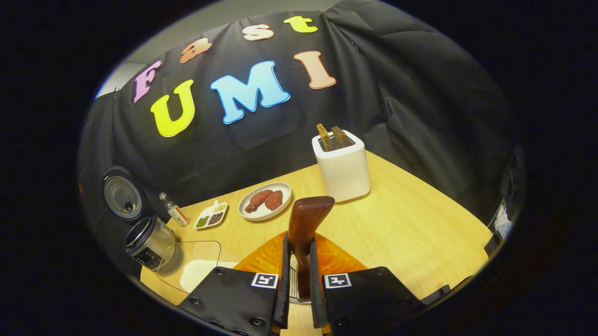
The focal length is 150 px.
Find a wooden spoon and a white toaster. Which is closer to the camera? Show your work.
Wooden spoon: at (306, 224), depth ≈ 10.3 cm
White toaster: at (342, 168), depth ≈ 33.5 cm
Comparison: 10.3 < 33.5
Closer: wooden spoon
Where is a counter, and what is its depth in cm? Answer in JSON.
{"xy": [410, 224], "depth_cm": 24.2}
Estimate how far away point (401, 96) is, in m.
0.54
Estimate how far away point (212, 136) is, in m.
0.67
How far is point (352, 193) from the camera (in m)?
0.37
